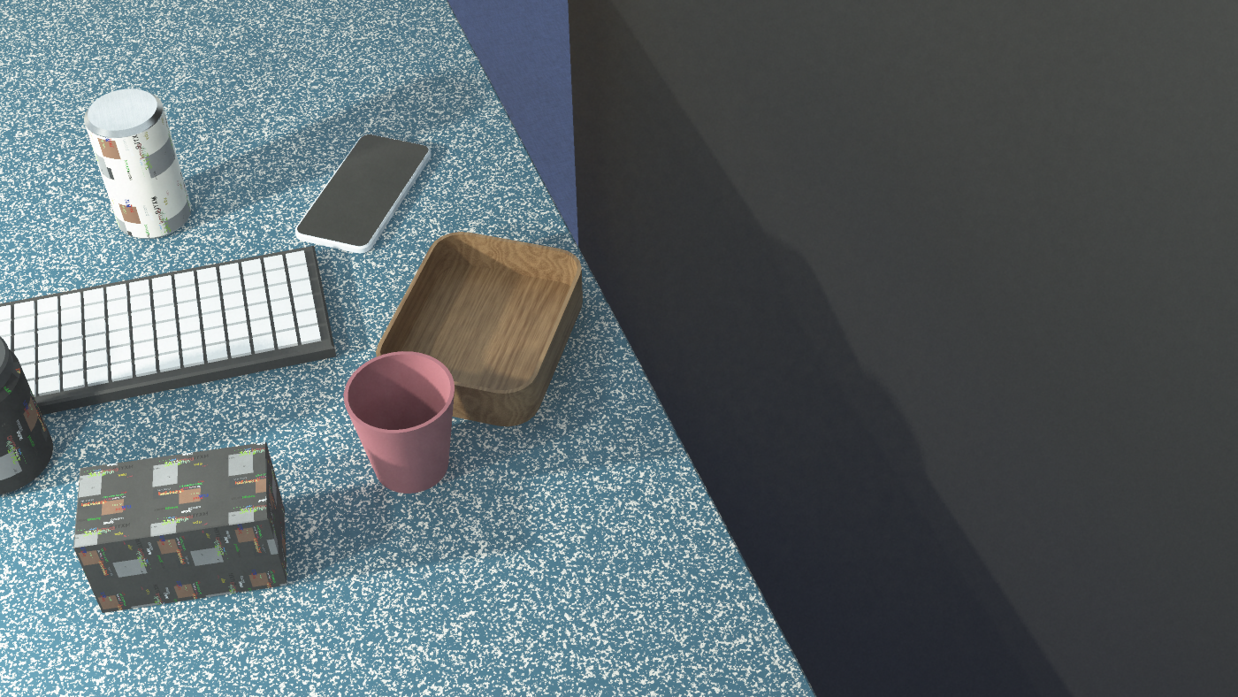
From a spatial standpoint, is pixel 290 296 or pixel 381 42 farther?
pixel 381 42

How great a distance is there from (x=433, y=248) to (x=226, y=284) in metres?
0.179

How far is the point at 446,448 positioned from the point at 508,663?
17.9 cm

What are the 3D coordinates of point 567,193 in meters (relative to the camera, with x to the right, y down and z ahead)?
(-0.089, -0.267, 2.664)

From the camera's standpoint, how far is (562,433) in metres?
1.219

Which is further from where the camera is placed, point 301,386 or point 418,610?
point 301,386

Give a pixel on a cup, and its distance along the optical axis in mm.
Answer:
(403, 405), 1194 mm

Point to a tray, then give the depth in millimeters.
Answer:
[491,321], 1303 millimeters

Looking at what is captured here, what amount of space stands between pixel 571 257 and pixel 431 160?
0.748 feet

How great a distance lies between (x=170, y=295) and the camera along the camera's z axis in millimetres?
1309

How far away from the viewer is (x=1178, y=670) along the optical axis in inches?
38.99

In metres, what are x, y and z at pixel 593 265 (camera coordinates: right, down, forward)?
(-0.036, -0.118, 2.203)

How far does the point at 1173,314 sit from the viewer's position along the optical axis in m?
0.893

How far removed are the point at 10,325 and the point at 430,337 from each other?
0.349 metres

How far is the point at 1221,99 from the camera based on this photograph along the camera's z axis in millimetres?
801

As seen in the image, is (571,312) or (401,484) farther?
(571,312)

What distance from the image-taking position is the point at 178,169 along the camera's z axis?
1365mm

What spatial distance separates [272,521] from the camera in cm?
108.8

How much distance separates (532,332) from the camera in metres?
1.293
